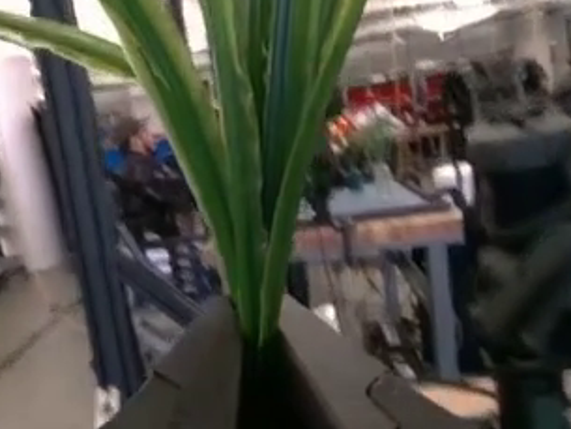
(1) How far do you reckon the surface at [493, 195] is from the surface at [326, 44] in centimetres? A rough figure will do.
Solution: 35cm
(2) How far do you reckon the surface at [401, 62] is from the surface at [221, 315] in centimetres? A rough figure will do.
Solution: 453cm
(3) How far do you reckon the surface at [246, 180] is from the surface at [528, 396] in centimetres? A rough figure will do.
Solution: 52cm
(4) Between the surface at [259, 100] and the surface at [401, 62], which is further from where the shot was taken?
Solution: The surface at [401, 62], by depth.
(5) Depth-wise, which is further back, the surface at [493, 195] or the surface at [326, 44]?
Solution: The surface at [493, 195] is more distant.
(6) Would you say the surface at [528, 396] sits under 20cm away from the camera?
Solution: Nope.
